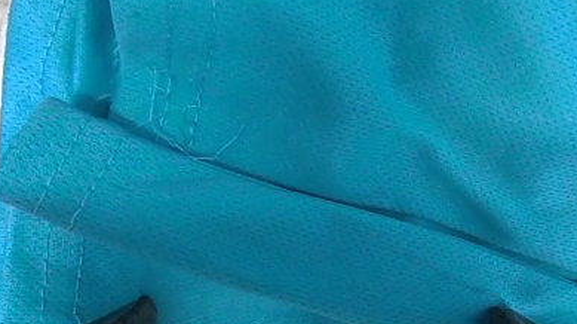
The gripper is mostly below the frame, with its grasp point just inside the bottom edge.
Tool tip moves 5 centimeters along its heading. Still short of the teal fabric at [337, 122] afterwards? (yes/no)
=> no
